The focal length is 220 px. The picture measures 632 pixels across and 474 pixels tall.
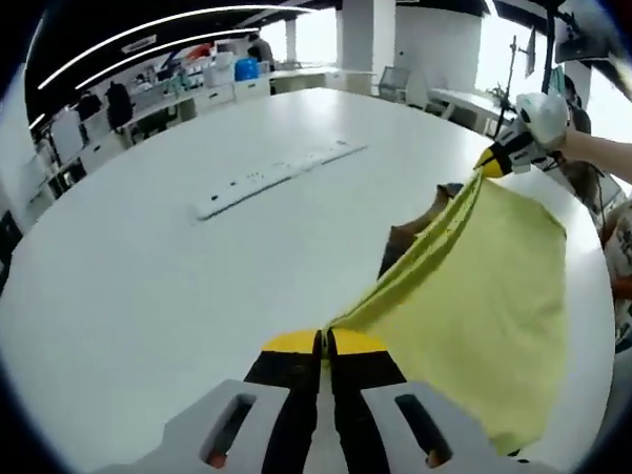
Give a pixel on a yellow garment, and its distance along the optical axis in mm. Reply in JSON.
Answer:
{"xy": [481, 290], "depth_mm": 147}

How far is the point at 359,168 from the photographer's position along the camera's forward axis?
0.294 meters

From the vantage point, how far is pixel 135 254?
188mm

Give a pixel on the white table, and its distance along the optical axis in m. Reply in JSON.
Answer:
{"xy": [165, 290], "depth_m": 0.160}

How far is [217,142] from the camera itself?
0.395 m

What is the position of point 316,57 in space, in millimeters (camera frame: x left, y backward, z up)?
(33, -3967, 4199)

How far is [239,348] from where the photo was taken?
131 millimetres

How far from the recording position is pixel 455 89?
2.978m

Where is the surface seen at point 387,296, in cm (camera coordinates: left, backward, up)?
(-5.0, -14.7, -4.2)

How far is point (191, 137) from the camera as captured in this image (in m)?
0.445

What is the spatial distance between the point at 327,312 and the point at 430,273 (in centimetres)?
9.1

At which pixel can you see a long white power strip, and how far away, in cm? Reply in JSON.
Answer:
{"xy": [277, 177], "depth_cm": 27.9}

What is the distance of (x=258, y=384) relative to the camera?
0.066 m

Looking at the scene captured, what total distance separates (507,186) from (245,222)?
0.425 m

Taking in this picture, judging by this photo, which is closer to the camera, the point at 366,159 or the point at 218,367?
the point at 218,367

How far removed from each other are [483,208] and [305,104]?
1.908 ft

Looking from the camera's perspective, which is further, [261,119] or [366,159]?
[261,119]

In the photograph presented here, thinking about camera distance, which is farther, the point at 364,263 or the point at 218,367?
the point at 364,263

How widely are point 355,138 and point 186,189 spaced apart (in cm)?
30.3

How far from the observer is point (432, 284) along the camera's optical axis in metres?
0.158
